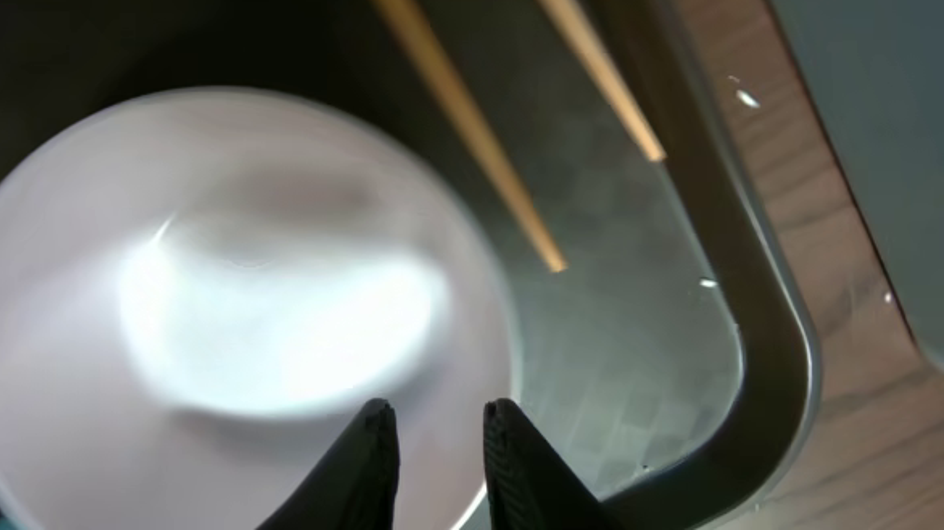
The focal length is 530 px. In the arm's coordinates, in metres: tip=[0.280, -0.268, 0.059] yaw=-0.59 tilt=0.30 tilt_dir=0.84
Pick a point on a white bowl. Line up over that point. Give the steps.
White bowl: pixel (224, 277)
Where the gripper would land: (422, 322)
Offset right in the image ≈ -0.058 m
Offset up in the image ≈ 0.013 m
Image right, in the arm's axes = (cos(yaw), sin(yaw)) = (cos(-0.59), sin(-0.59)) = (0.831, -0.556)
Image up, in the arm's axes = (-sin(yaw), cos(yaw)) = (0.556, 0.831)
Move = offset right * image right + offset up * image up = -0.058 * (0.831, -0.556) + 0.013 * (0.556, 0.831) = (-0.041, 0.043) m
New position = tip + move = (0.280, -0.268) + (-0.041, 0.043) = (0.239, -0.225) m
Distance to move = sqrt((-0.041)^2 + 0.043^2) = 0.059 m
Already lined up (within 0.02 m)? 0.059 >= 0.02, so no
